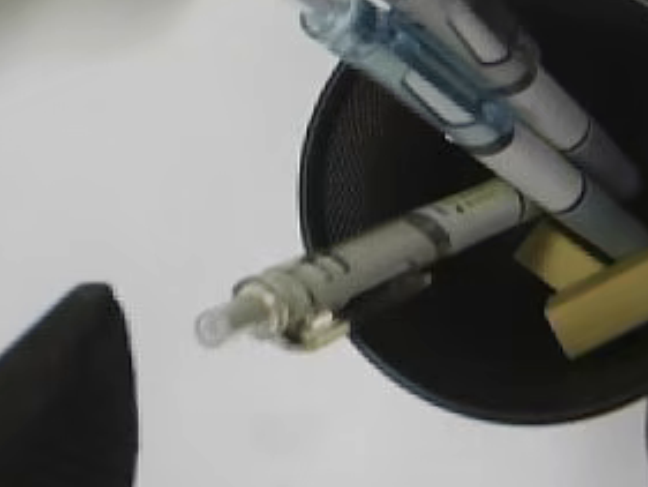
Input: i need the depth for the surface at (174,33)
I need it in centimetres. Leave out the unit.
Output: 32.9
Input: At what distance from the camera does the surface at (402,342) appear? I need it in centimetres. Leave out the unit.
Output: 21.5
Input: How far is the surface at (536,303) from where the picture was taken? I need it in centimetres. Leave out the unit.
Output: 27.3
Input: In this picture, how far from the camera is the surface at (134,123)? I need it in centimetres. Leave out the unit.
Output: 33.5
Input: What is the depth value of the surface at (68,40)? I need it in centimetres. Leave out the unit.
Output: 34.1
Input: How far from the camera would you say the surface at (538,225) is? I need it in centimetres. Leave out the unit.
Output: 26.7
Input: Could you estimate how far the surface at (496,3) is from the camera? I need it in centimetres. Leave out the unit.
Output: 18.9
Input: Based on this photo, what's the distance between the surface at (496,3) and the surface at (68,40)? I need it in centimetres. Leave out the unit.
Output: 18.7
